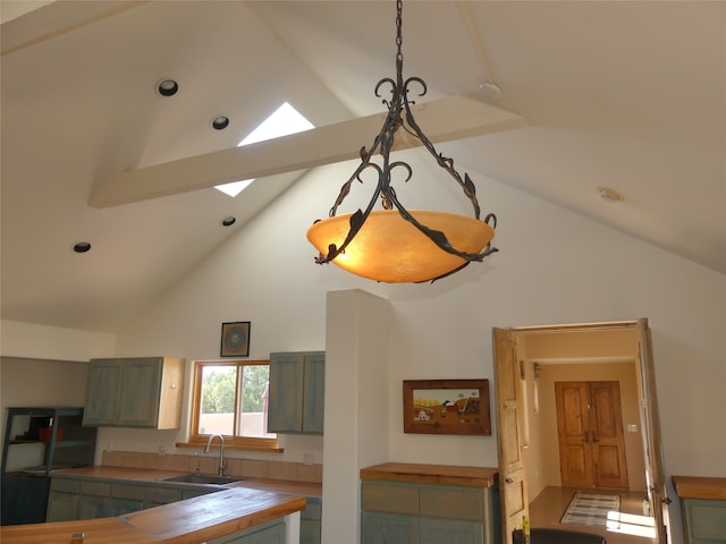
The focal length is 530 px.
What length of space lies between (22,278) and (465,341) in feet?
13.8

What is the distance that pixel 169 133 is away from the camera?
15.0ft

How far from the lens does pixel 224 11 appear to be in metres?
3.78

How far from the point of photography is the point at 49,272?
5.12m

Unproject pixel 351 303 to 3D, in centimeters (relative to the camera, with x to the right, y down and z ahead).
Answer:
(-10, 26, 445)

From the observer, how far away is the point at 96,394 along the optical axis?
5957mm

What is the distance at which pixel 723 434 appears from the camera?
3801 millimetres

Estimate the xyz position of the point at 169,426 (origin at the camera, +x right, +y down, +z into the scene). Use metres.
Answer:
(-2.08, 1.67, 5.69)

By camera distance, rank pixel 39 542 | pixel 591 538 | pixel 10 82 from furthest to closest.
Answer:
1. pixel 591 538
2. pixel 10 82
3. pixel 39 542

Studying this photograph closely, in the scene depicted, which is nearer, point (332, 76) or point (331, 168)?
point (332, 76)

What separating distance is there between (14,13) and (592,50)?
2.29 m

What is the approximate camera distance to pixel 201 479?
5445mm

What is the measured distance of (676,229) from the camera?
3.41 m

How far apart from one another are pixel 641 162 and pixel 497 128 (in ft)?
2.55

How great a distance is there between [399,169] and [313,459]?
2959 mm

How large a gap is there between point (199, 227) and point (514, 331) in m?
3.40

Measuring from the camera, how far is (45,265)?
5016 millimetres

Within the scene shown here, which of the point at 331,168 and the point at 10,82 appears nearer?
the point at 10,82

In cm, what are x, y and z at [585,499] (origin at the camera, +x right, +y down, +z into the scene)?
(339, 346, 803)

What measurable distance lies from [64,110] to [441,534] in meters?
4.12

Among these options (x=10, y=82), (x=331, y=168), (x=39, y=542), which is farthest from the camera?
(x=331, y=168)

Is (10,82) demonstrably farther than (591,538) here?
No

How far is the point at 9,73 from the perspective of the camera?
3350 millimetres
